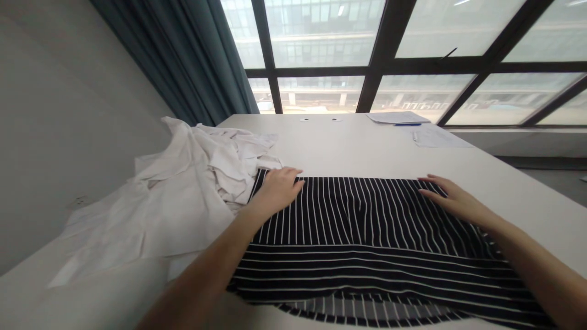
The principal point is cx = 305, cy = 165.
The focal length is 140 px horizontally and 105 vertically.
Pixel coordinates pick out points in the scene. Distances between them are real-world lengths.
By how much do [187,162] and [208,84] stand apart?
3.377 feet

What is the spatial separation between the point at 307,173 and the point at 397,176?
0.886 ft

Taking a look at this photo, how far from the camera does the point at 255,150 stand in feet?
1.659

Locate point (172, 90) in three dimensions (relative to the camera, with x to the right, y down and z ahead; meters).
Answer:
(-0.939, -0.698, 1.011)

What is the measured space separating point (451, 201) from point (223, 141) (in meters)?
0.615

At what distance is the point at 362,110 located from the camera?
131.9 cm

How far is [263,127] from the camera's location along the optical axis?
2.680 ft

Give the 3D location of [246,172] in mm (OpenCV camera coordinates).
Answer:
(-158, 28, 388)

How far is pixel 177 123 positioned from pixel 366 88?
1326 millimetres

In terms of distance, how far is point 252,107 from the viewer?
3.912 ft

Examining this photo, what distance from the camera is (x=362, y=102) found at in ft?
4.108

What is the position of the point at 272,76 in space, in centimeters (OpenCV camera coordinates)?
(-26.1, -93.9, 113.9)

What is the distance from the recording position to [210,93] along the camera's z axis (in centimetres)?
108.1

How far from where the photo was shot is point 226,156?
0.394m

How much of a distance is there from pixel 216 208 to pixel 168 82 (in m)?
1.334

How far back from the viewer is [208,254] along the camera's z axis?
190 mm

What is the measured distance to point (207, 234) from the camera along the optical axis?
0.282 meters
